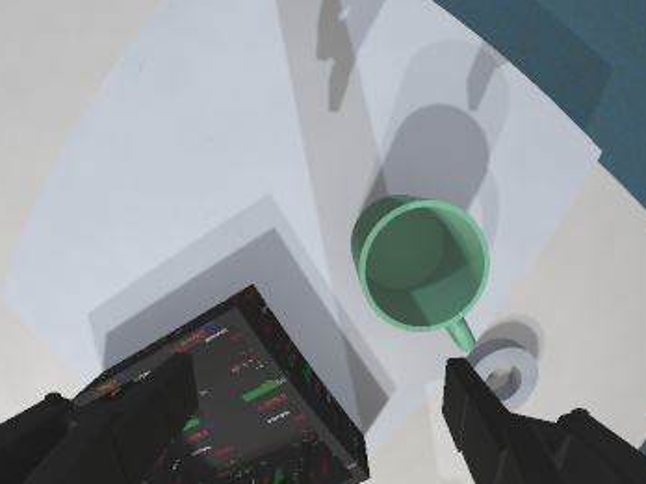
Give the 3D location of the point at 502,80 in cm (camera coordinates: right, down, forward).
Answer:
(12.9, -11.5, 24.6)

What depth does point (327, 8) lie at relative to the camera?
0.241 m

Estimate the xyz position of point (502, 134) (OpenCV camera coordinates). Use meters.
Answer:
(0.127, -0.075, 0.252)

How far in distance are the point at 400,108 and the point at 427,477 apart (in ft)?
1.003

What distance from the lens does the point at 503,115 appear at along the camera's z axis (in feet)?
0.820

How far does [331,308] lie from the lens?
273 mm

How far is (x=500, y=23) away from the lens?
35.73 inches

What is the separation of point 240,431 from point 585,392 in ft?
0.987

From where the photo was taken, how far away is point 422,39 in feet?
0.797

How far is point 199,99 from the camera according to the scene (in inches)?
9.94

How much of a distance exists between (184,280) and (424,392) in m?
0.197

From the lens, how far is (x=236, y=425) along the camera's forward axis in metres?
0.287

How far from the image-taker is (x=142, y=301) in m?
0.276

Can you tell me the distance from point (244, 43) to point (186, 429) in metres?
0.301

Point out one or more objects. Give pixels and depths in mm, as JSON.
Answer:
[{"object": "mug", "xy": [420, 264], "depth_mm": 263}, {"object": "bin", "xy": [244, 421], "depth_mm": 286}]
